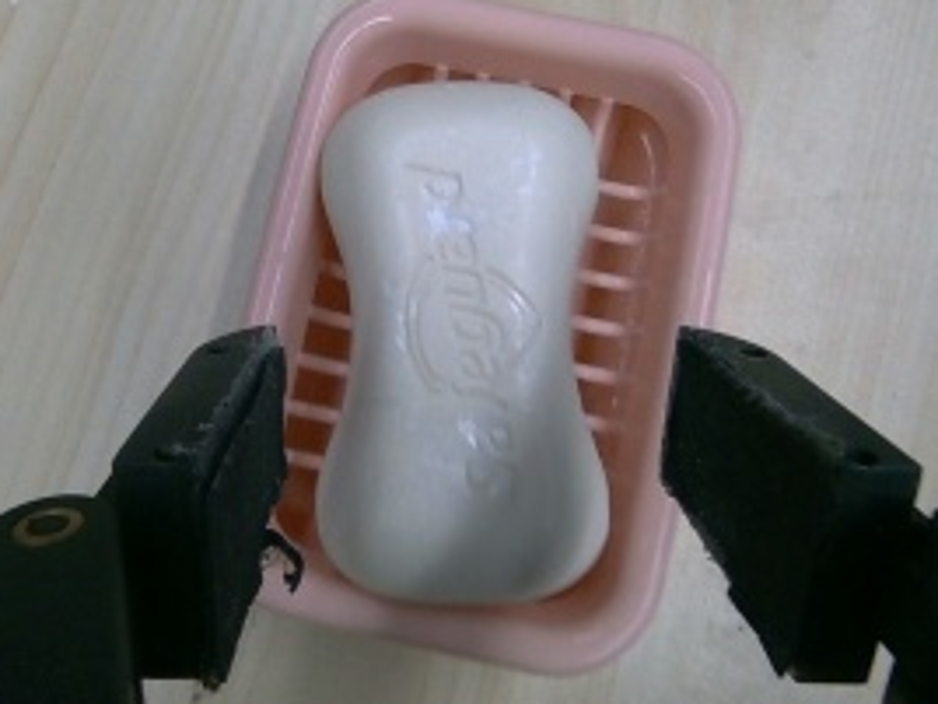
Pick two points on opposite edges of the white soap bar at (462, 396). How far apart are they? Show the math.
True size: about 8.9 cm
Edges: (462, 85), (462, 604)
Size in the image = 604 - 85 = 519 px
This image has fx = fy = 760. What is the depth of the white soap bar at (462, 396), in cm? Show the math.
Distance = focal length * true size / size in the image = 760 * 8.9 / 519 = 13.0 cm
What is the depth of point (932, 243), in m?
0.173
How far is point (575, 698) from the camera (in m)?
0.163
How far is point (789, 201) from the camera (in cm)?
17.5
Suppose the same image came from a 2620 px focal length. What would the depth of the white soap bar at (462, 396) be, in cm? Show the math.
Distance = focal length * true size / size in the image = 2620 * 8.9 / 519 = 44.9 cm
